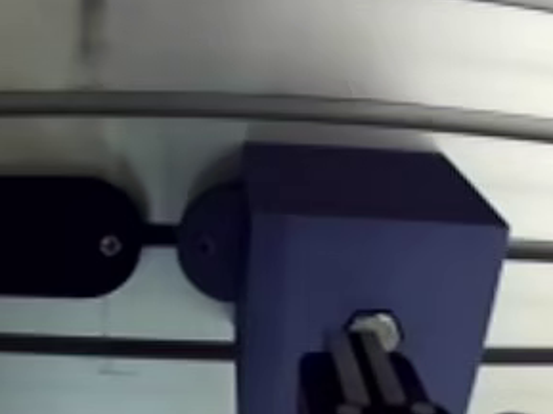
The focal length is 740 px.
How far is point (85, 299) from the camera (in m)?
0.275
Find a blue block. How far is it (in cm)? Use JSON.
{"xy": [376, 229], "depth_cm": 19.8}
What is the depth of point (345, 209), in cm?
20.3
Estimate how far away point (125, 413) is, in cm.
31.2
